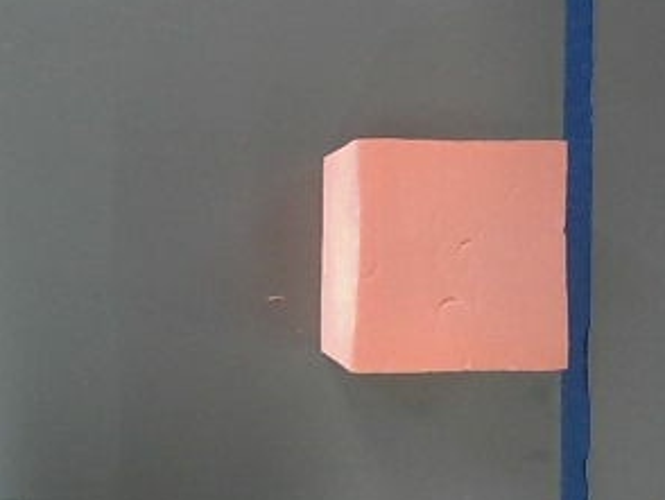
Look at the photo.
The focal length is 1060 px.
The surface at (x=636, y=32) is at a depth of 0.352m.
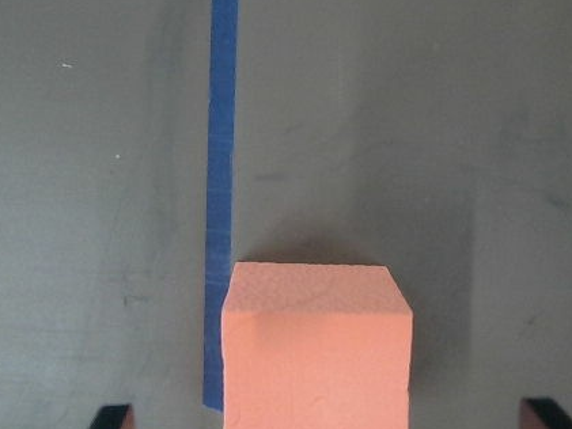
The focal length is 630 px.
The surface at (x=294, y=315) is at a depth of 0.193m.
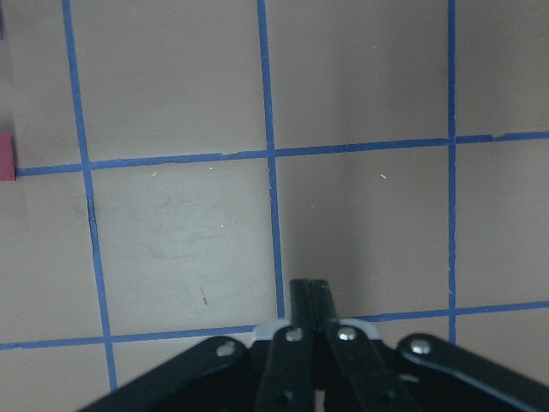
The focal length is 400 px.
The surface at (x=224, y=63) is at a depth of 0.511m.
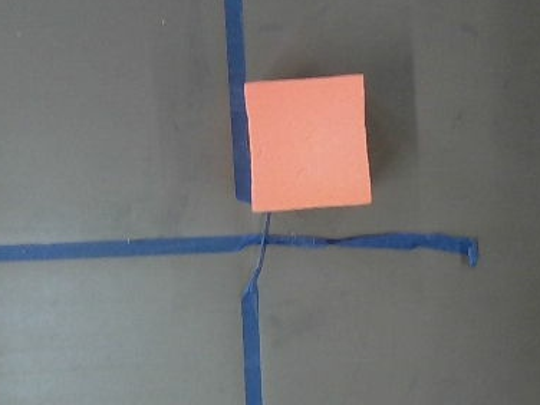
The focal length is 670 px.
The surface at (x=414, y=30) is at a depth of 0.378m.
